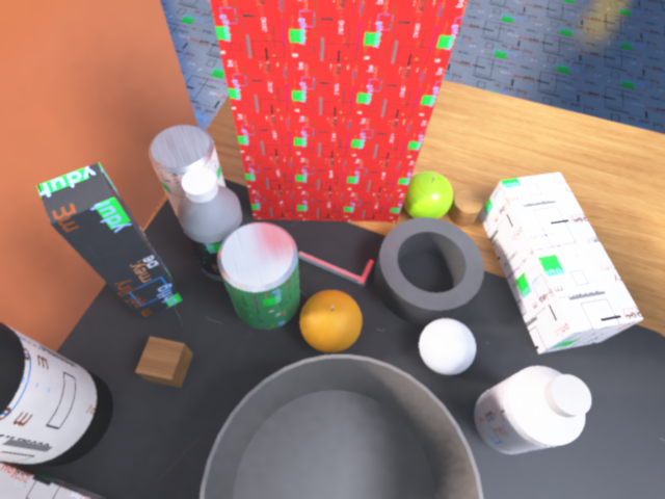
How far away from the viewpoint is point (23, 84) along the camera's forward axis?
0.546 metres

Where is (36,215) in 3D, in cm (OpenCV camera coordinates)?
(-42.5, -4.9, 62.7)

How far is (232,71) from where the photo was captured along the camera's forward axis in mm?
359

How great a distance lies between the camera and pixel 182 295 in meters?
0.497

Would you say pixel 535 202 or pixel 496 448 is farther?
pixel 535 202

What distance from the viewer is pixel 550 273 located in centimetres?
44.8

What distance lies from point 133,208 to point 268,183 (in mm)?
484

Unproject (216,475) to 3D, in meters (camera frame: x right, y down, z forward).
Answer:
(-0.089, 0.173, 0.333)

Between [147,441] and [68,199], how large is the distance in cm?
24.5

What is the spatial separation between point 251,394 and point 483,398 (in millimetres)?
237

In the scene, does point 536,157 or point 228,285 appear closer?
point 228,285

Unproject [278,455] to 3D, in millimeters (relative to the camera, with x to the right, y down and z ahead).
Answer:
(-51, 197, 417)

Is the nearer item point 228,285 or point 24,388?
point 24,388

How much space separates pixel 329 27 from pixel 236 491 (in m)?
0.405

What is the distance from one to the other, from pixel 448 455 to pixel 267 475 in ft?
0.553

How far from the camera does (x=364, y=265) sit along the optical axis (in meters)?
0.527

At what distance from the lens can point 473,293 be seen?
46.2cm

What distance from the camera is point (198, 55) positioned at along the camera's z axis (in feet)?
5.462

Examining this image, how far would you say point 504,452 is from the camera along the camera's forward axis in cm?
42.9

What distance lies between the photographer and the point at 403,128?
41.5cm

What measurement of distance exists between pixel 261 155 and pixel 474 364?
12.52 inches

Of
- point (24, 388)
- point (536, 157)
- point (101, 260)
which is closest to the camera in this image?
point (24, 388)

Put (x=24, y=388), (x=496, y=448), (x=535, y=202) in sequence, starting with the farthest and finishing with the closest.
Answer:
1. (x=535, y=202)
2. (x=496, y=448)
3. (x=24, y=388)
